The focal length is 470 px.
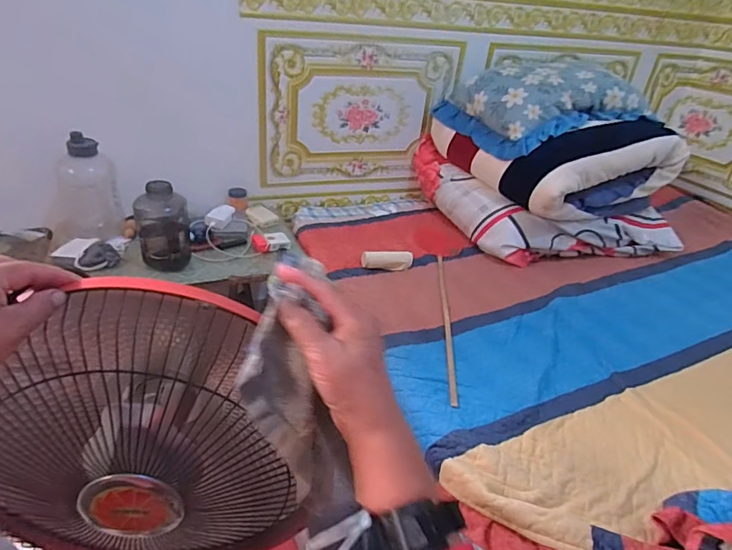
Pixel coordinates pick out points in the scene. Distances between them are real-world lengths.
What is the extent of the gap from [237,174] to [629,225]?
1222 millimetres

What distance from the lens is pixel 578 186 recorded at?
1289 mm

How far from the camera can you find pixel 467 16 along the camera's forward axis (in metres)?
1.542

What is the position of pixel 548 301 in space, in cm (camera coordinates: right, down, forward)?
(45.0, 6.9, 119.7)

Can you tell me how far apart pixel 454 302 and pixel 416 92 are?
2.578 feet

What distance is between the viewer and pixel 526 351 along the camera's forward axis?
999mm

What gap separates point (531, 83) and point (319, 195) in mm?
713

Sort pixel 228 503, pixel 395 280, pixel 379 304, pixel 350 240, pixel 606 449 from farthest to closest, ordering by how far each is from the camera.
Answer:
1. pixel 350 240
2. pixel 395 280
3. pixel 379 304
4. pixel 606 449
5. pixel 228 503

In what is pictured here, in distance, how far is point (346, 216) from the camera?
1.531 metres

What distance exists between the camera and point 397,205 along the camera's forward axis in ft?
5.490

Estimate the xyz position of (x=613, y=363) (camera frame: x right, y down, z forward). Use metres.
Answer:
(0.518, 0.188, 1.013)

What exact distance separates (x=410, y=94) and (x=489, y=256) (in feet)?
1.961

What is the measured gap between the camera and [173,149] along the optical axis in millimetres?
1572

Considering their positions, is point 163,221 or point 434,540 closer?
point 434,540

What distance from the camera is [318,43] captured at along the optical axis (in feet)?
4.566

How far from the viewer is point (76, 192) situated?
1.170m

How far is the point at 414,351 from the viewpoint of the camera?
3.128 feet

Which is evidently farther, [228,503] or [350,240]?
[350,240]

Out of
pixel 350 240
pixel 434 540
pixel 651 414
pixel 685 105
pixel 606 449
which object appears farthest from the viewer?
pixel 685 105

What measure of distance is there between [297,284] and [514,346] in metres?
0.760

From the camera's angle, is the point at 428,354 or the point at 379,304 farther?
the point at 379,304

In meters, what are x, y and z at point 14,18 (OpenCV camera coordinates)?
(-1.020, -0.738, 1.357)

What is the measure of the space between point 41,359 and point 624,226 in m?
1.504
